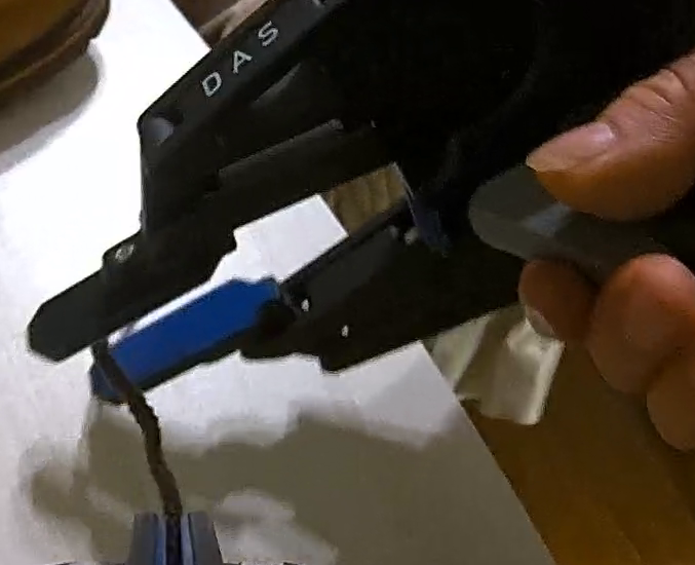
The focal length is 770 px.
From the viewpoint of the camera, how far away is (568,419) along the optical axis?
3.893 ft

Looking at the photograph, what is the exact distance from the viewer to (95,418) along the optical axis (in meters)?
0.21

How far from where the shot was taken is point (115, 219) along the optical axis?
0.796ft

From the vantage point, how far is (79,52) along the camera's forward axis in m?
0.26

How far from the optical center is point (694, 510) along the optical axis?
118.6cm

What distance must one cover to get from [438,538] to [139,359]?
4.24 inches

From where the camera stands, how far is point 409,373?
24.9cm

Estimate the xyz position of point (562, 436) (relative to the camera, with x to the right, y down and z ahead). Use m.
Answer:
(0.344, 0.230, 1.167)

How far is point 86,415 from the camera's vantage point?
0.21 m

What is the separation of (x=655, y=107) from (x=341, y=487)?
0.14m

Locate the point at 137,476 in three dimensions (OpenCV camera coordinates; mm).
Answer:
(-57, 53, 202)

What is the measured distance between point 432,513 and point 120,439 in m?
0.10

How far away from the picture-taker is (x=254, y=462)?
0.21 metres

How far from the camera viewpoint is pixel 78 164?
0.25 m

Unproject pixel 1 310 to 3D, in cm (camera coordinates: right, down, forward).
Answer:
(-10.2, 0.8, 21.4)

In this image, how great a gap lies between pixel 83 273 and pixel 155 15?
0.425ft
